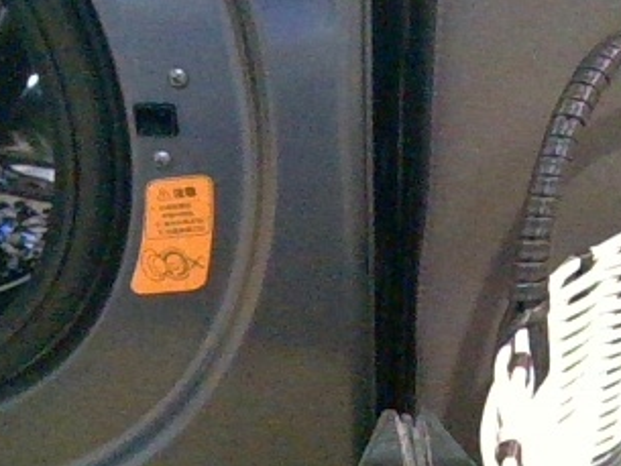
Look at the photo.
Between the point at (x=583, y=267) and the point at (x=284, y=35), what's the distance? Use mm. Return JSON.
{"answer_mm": 144}
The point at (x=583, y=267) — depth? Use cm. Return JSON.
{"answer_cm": 29.6}
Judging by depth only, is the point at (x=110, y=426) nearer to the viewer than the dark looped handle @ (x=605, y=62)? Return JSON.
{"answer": false}
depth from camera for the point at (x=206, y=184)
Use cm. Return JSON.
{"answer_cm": 35.7}
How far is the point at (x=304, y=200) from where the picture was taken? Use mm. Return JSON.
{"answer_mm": 354}
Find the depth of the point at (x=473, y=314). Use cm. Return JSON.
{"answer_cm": 39.9}
